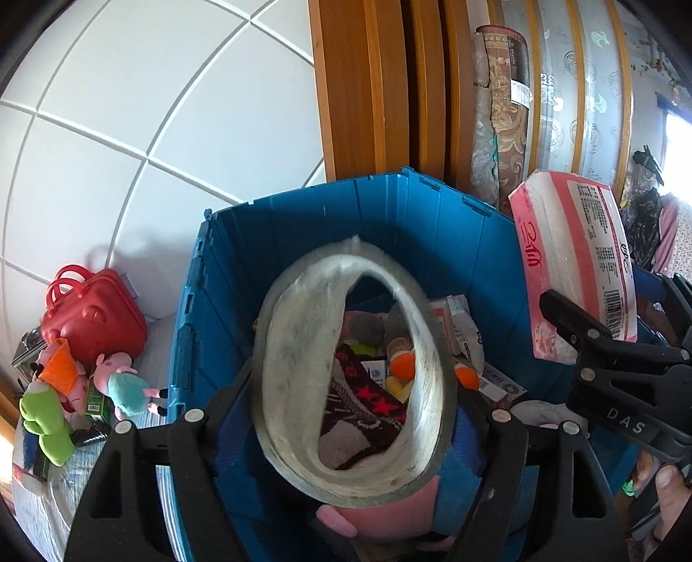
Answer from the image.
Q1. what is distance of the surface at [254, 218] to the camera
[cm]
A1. 44.6

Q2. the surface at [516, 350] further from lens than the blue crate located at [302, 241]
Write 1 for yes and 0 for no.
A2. 0

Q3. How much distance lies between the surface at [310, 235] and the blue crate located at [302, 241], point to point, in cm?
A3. 2.0

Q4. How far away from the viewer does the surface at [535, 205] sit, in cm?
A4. 12.1

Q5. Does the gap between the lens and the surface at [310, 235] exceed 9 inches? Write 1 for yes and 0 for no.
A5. 1

